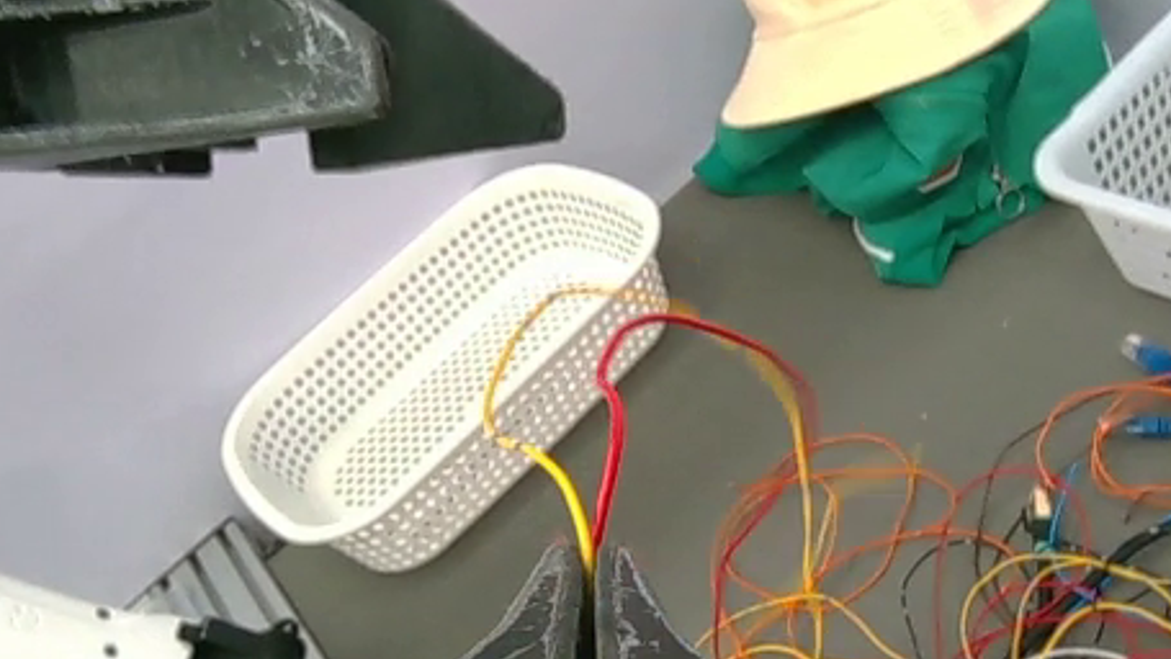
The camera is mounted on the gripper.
How far back from the lens is the white basket at (356, 449) (cm)? Number only.
Answer:
83.8
Give me a length estimate for the white basket at (356, 449). Use cm. Number only.
Answer:
35.3
